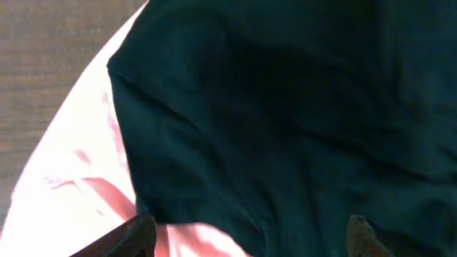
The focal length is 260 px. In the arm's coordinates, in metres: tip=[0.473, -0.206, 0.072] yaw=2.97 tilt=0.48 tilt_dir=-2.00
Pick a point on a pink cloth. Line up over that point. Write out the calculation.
Pink cloth: at (73, 194)
Going straight down, the gripper lands at: (237, 198)
Offset right in the image ≈ -0.102 m
Offset up in the image ≈ 0.003 m
Image right, in the arm's axes = (cos(yaw), sin(yaw)) = (cos(2.97), sin(2.97)) = (-0.985, 0.171)
Image up, in the arm's axes = (-sin(yaw), cos(yaw)) = (-0.171, -0.985)
Move = offset right × image right + offset up × image up = -0.102 × (-0.985, 0.171) + 0.003 × (-0.171, -0.985) = (0.100, -0.020) m
Target = tip + move = (0.473, -0.206) + (0.100, -0.020) = (0.573, -0.226) m
Distance to move = √(0.100² + (-0.020)²) = 0.102 m
Lined up before moving (within 0.02 m)? 0.102 ≥ 0.02, so no
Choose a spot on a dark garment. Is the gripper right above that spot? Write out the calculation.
Dark garment: at (311, 106)
Going straight down, the gripper lands at: (237, 198)
Offset right in the image ≈ 0.049 m
Offset up in the image ≈ 0.059 m
Image right, in the arm's axes = (cos(yaw), sin(yaw)) = (cos(2.97), sin(2.97)) = (-0.985, 0.171)
Image up, in the arm's axes = (-sin(yaw), cos(yaw)) = (-0.171, -0.985)
Move = offset right × image right + offset up × image up = 0.049 × (-0.985, 0.171) + 0.059 × (-0.171, -0.985) = (-0.058, -0.050) m
Target = tip + move = (0.473, -0.206) + (-0.058, -0.050) = (0.415, -0.256) m
Distance to move = √((-0.058)² + (-0.050)²) = 0.077 m
Lined up (within 0.02 m)? 0.077 ≥ 0.02, so no
